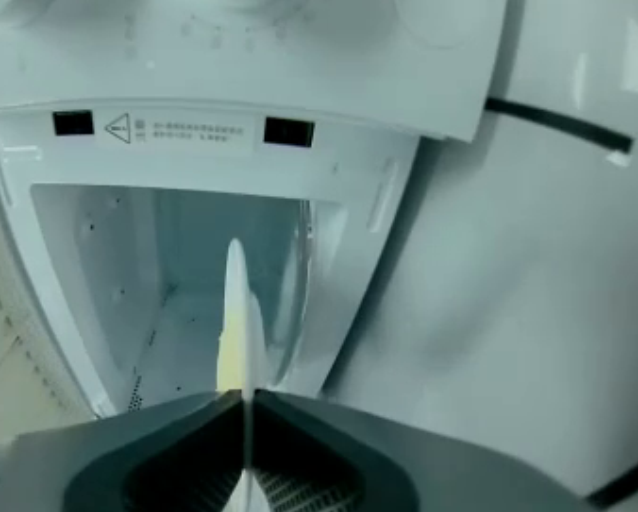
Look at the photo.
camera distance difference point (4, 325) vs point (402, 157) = 127.4 centimetres.
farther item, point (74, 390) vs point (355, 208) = Point (74, 390).
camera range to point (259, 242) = 43.5 centimetres.
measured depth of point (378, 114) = 9.7 centimetres.
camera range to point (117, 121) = 9.6 centimetres.
